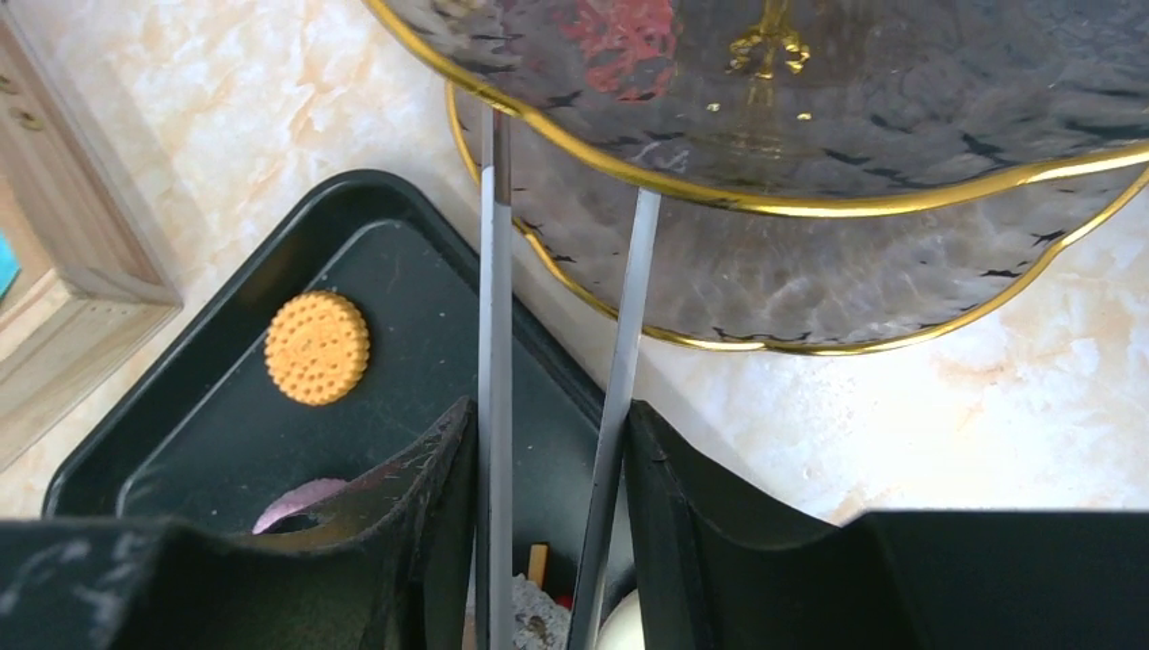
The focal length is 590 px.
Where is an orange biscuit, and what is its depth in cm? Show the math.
Pixel: (317, 345)
Edge pixels: (317, 291), (317, 405)
Apparent size = 405 - 291 = 114 px
Actual size ≈ 4.9 cm
Depth = focal length · actual size / apparent size = 590 · 4.9 / 114 = 25.4 cm
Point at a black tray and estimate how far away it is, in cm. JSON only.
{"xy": [205, 443], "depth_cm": 27.4}
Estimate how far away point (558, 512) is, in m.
0.235
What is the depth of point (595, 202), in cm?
22.7
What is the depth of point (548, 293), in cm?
24.2
